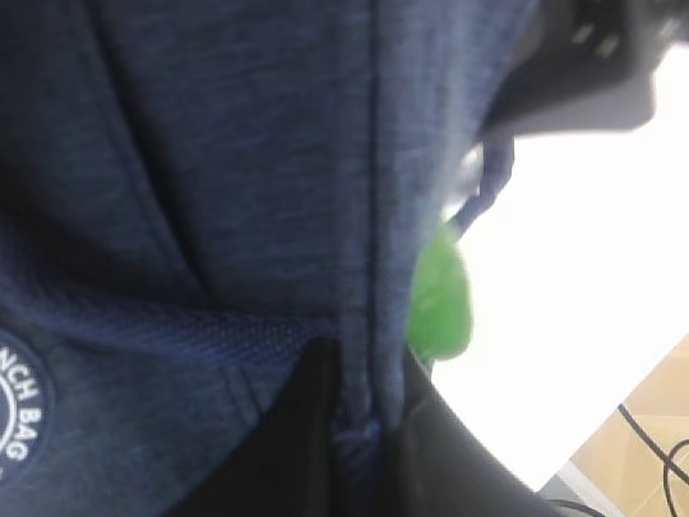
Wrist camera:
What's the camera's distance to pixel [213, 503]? 7.0 centimeters
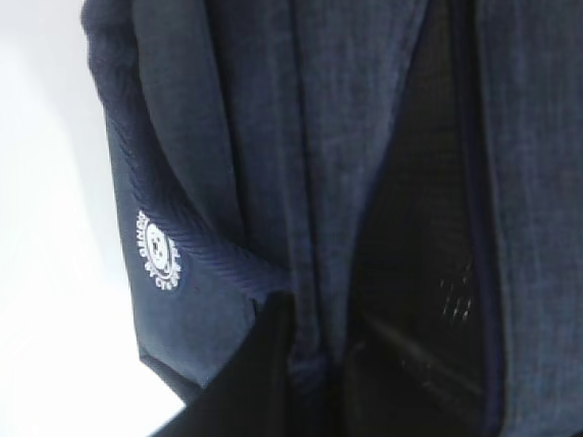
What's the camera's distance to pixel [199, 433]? 6.8 centimeters
